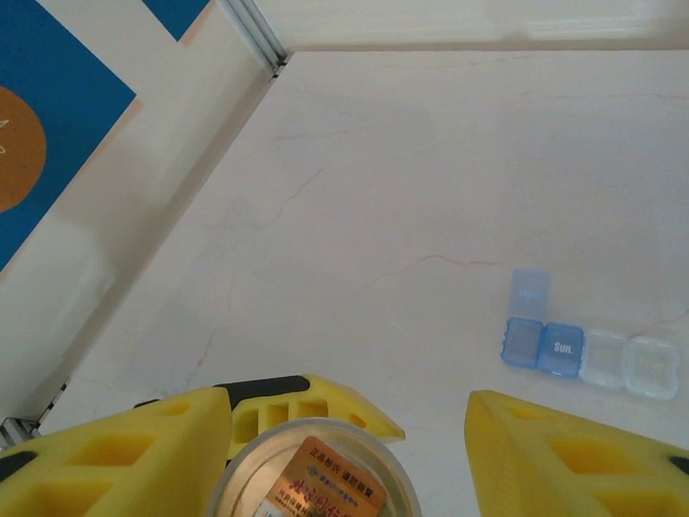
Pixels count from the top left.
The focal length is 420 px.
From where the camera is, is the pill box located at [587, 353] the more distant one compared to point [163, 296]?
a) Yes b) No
b

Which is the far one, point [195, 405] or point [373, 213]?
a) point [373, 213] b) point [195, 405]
a

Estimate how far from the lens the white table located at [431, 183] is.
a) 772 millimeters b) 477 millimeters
b

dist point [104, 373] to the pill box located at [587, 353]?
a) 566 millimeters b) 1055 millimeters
a

